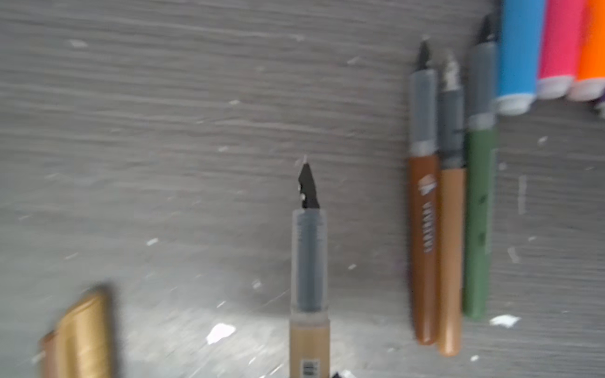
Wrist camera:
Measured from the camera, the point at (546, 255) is 5.7 in away.
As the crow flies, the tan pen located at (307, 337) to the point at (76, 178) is 4.8 in.
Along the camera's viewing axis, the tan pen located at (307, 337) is 3.2 in out.
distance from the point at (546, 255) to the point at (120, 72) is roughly 8.2 in
